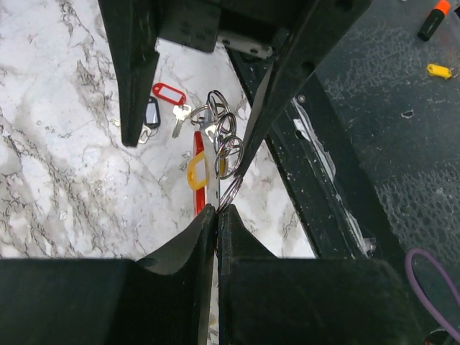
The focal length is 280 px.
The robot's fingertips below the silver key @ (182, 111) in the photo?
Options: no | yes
yes
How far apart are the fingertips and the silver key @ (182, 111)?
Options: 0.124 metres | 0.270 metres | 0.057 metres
0.270 metres
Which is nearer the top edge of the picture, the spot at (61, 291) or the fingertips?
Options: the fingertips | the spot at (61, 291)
the fingertips
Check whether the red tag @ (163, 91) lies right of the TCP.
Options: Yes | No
No
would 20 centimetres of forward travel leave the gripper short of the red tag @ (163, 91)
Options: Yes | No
Yes
